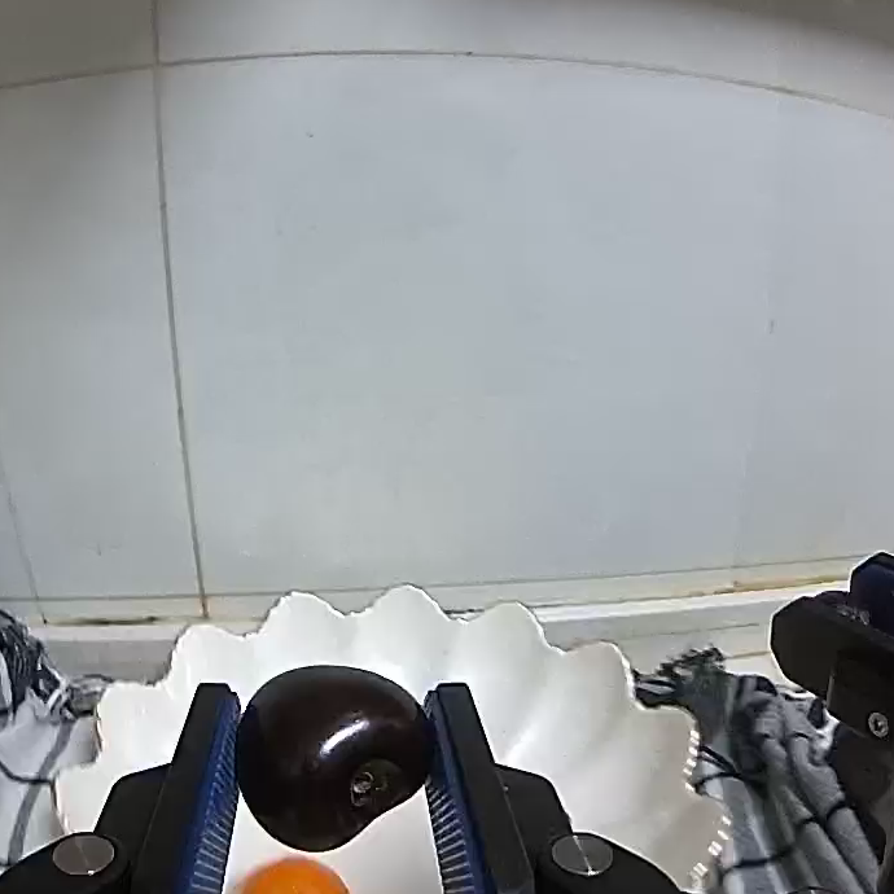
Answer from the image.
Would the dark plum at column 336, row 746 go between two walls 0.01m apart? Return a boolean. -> False
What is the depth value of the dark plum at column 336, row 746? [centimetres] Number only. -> 10.7
